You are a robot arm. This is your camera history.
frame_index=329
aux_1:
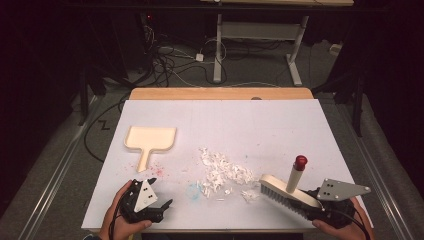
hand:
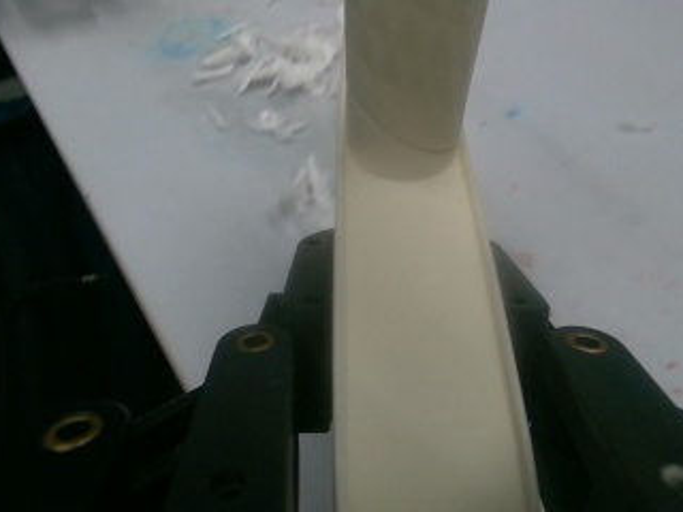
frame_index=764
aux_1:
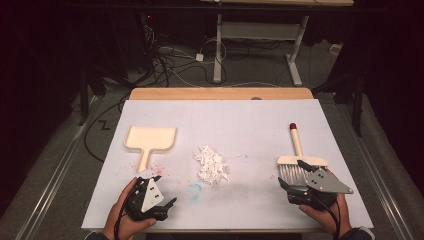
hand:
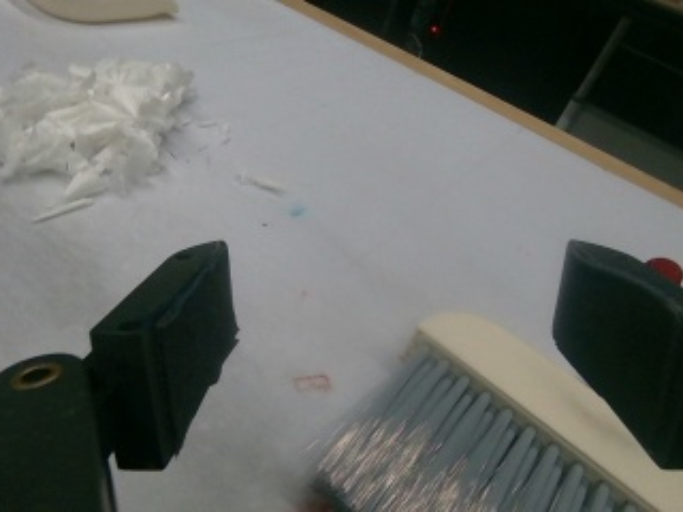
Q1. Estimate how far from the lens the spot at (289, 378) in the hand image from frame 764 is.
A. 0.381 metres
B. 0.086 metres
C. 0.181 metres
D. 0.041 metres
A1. C

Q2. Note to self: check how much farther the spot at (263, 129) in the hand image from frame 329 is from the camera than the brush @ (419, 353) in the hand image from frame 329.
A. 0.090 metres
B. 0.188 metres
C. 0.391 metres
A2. B

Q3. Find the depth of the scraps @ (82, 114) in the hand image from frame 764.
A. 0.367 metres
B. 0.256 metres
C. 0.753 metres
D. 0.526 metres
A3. B

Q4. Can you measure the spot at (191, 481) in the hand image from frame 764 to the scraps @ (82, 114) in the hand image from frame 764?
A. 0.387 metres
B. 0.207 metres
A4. B

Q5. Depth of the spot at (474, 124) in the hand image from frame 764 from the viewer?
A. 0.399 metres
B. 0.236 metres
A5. A

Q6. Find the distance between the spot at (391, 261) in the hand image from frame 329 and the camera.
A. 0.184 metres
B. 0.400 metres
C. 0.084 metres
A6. C

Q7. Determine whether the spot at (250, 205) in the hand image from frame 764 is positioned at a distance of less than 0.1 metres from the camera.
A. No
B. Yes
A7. A

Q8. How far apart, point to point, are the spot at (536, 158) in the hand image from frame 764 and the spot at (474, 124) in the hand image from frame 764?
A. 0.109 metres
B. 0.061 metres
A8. B

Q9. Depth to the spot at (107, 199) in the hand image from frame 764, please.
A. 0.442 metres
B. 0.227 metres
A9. B

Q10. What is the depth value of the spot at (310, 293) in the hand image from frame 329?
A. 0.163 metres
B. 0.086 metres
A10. B

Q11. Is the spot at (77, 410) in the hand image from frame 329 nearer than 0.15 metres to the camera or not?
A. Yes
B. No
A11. A

